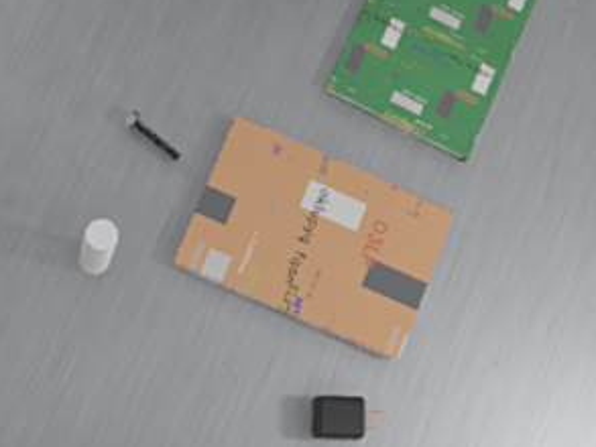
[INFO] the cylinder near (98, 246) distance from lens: 32.6 inches
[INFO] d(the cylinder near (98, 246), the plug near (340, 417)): 8.8 inches
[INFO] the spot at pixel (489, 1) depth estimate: 40.4 inches
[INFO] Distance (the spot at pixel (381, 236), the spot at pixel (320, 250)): 2.0 inches
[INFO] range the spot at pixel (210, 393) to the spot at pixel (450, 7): 14.9 inches
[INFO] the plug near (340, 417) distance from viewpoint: 35.0 inches
